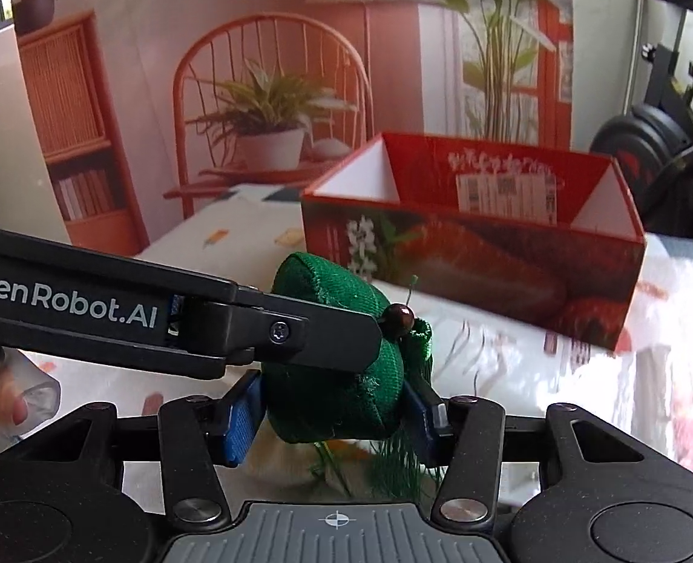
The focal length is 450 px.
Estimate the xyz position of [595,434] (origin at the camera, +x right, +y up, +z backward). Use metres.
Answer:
(0.051, -0.031, -0.079)

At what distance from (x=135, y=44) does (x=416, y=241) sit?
786 mm

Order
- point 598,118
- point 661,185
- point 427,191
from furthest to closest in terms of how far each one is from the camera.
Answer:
1. point 598,118
2. point 661,185
3. point 427,191

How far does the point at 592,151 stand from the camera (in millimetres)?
1282

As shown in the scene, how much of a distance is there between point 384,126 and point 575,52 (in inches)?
32.63

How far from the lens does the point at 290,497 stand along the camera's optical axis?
0.31 m

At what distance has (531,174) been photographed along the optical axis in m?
0.54

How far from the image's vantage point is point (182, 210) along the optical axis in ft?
3.30

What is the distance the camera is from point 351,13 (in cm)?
82.5

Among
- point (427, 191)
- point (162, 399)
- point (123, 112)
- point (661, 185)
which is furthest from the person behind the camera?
point (661, 185)

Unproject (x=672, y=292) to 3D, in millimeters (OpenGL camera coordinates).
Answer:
(409, -16, -461)

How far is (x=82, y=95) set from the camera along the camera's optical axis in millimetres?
819

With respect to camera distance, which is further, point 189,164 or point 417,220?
point 189,164

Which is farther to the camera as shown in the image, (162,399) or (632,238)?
(162,399)

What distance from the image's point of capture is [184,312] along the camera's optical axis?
0.295 feet

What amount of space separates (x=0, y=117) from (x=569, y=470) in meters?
1.67

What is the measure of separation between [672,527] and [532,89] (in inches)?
43.49

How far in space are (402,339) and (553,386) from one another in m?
0.18

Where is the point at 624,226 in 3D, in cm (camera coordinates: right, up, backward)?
(27.2, 5.3, -38.2)

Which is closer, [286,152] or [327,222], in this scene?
[327,222]

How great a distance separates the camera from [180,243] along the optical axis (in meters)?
0.66

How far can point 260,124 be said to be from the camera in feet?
3.06

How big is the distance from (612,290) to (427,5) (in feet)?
2.51
